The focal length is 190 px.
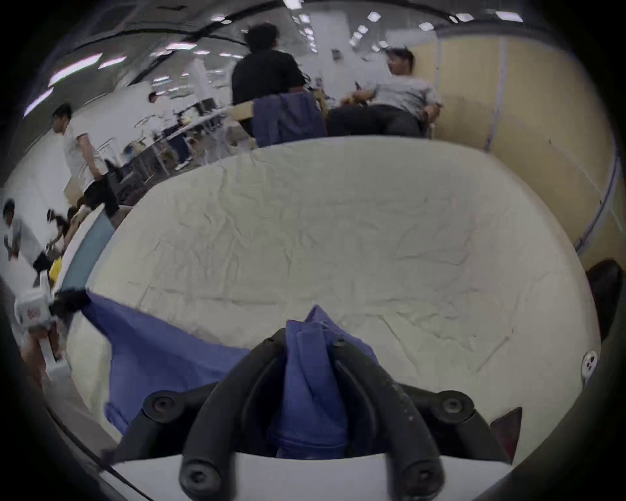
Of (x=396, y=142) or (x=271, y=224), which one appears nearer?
(x=271, y=224)

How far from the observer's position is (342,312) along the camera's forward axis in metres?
0.259

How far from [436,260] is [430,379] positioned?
0.659 feet

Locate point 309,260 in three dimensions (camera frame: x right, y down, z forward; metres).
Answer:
(-0.007, 0.016, 0.327)

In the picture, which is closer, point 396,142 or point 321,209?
point 321,209

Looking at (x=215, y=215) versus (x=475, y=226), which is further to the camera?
(x=215, y=215)

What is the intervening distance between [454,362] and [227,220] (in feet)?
1.788

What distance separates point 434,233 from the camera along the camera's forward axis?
1.058ft

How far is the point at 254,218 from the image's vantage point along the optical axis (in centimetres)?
42.5

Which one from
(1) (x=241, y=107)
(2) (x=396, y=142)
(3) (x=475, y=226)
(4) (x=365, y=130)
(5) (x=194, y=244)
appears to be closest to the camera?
(3) (x=475, y=226)

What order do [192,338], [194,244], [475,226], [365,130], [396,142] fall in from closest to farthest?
[192,338], [475,226], [194,244], [396,142], [365,130]

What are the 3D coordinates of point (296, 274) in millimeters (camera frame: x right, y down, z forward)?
(-28, 40, 311)

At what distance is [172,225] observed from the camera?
1.586 ft

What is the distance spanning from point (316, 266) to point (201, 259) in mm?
263

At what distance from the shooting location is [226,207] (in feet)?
1.561

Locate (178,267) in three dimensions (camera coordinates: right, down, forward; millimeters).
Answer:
(-319, 39, 362)

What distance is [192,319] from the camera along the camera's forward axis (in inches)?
10.93

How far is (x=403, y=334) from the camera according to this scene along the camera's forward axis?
8.79 inches

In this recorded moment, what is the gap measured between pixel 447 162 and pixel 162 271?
0.955m

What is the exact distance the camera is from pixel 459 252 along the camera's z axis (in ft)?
0.933

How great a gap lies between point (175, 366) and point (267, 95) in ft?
3.669

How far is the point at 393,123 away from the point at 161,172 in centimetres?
472.2

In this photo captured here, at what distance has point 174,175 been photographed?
251.0cm
